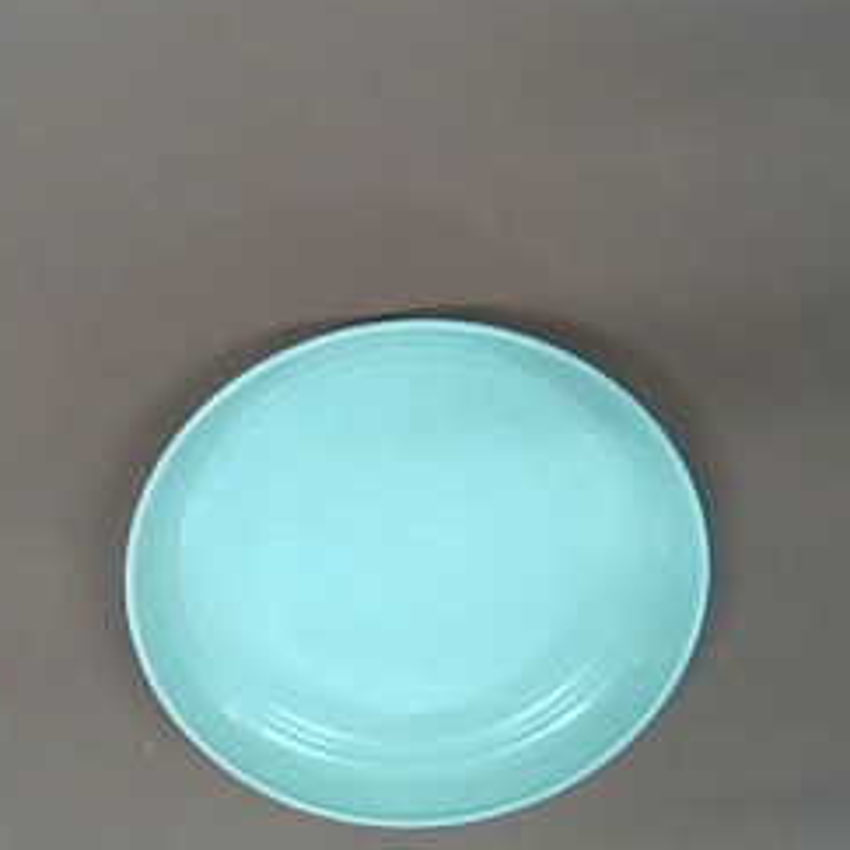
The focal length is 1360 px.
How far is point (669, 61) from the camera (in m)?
0.410
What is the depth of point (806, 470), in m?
0.466
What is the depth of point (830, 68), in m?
0.410
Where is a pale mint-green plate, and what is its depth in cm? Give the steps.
Location: (418, 554)
Edge pixels: (127, 573), (708, 573)
Apparent span = 708 - 127 = 581 px
Actual span ≈ 19.7 cm
Distance from the camera = focal length * actual span / apparent span = 1360 * 19.7 / 581 = 46.1 cm
